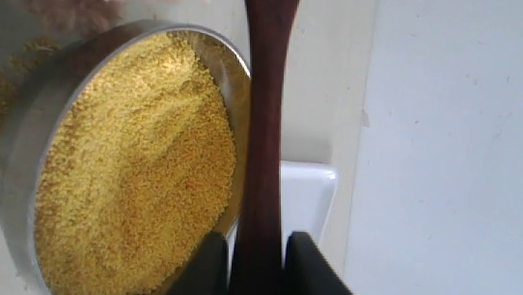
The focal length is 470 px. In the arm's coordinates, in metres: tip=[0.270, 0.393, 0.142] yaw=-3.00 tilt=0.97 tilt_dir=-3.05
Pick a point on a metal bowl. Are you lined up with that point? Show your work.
Metal bowl: at (49, 92)
Going straight down, the gripper lands at: (38, 169)
Offset right in the picture ≈ 0.012 m
Offset up in the picture ≈ 0.023 m
Picture right, in the arm's axes = (cos(yaw), sin(yaw)) = (cos(-3.00), sin(-3.00)) = (-0.990, -0.141)
Picture up, in the arm's axes = (-sin(yaw), cos(yaw)) = (0.141, -0.990)
Move = offset right · picture right + offset up · picture up = 0.012 · (-0.990, -0.141) + 0.023 · (0.141, -0.990) = (-0.009, -0.024) m
New position = tip + move = (0.270, 0.393) + (-0.009, -0.024) = (0.261, 0.369) m
Distance to move = √((-0.009)² + (-0.024)²) = 0.026 m
Lined up (within 0.02 m)? 0.026 ≥ 0.02, so no
